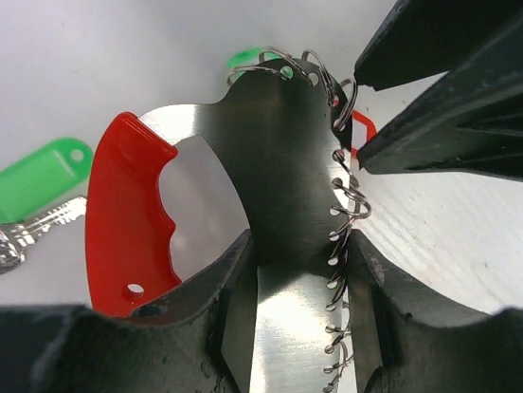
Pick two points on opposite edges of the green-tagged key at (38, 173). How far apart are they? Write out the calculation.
Actual size ≈ 2.1 cm
Edge pixels: (28, 156), (53, 199)
Apparent size = √((53 - 28)² + (199 - 156)²) = 50 px
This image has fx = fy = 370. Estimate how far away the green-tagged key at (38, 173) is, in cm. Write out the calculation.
Depth = focal length · actual size / apparent size = 370 · 2.1 / 50 = 15.5 cm
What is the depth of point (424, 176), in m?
0.20
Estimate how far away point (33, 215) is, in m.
0.16
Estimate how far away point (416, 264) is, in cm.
19.4
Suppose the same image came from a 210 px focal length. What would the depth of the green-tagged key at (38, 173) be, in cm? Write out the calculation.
Depth = focal length · actual size / apparent size = 210 · 2.1 / 50 = 8.8 cm
